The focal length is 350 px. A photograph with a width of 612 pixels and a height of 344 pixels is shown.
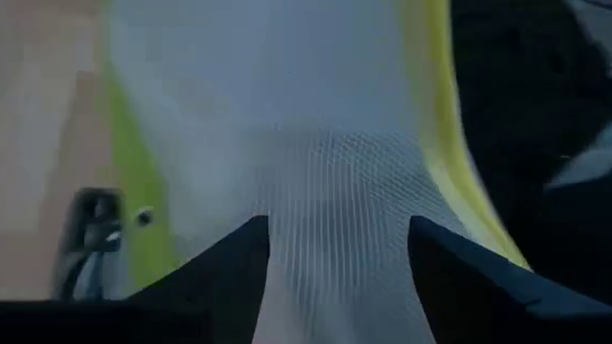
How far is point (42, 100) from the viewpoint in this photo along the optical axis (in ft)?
0.869

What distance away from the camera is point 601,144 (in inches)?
11.81

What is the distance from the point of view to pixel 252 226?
97mm

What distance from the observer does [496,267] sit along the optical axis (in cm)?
7.2

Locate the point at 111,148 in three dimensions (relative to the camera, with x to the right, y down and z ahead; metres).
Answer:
(-0.149, -0.018, 0.266)

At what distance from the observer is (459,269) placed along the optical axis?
0.251 feet

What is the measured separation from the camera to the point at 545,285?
0.065m

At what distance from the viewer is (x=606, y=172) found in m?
0.268

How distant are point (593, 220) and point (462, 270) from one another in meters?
0.255

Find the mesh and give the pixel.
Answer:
(322,192)

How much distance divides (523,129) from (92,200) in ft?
1.198

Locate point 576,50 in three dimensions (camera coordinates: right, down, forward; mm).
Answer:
(277, -125, 357)

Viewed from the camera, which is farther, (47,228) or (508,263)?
(47,228)

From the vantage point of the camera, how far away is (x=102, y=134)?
26.9 cm

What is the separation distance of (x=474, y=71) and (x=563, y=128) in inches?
4.27

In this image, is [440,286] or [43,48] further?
[43,48]

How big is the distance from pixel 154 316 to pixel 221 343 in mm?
28

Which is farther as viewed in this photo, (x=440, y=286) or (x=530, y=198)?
(x=530, y=198)
